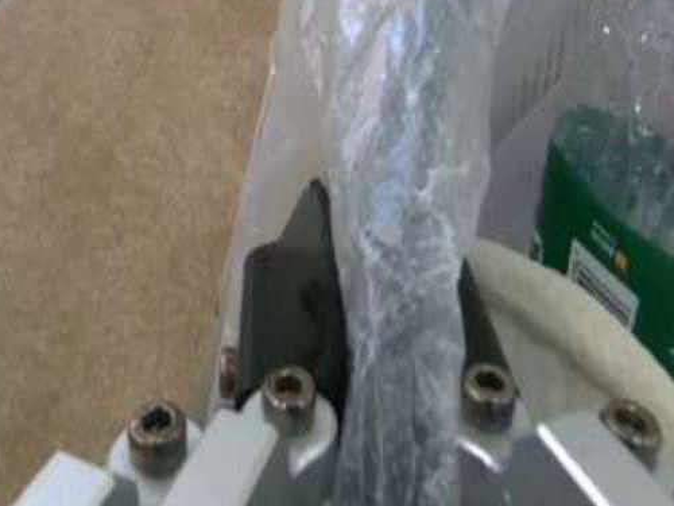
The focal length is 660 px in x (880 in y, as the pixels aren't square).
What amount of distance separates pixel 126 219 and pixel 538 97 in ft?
1.29

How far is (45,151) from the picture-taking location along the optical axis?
0.52m

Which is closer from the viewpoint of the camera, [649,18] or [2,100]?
[649,18]

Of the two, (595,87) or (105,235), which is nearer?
(595,87)

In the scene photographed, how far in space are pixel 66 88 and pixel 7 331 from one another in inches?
7.63

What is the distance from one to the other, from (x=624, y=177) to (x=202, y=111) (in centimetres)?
46.8

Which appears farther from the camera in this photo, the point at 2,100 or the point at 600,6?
the point at 2,100

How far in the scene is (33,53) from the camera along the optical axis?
1.862 ft

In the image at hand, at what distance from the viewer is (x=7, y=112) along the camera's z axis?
1.725 feet

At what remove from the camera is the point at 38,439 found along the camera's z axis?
40.7 cm

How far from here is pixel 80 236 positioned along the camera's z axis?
491mm

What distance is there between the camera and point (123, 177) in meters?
0.53

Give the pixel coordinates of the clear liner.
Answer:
[406,196]

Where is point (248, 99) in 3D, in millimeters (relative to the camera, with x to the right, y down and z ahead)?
(-86, -111, 628)

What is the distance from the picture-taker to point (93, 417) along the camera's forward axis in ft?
1.40

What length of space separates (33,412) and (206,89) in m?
0.29

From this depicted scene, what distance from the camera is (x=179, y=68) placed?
0.62 meters

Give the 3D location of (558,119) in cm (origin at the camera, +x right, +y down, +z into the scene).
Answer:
(6.2, -2.8, 18.9)
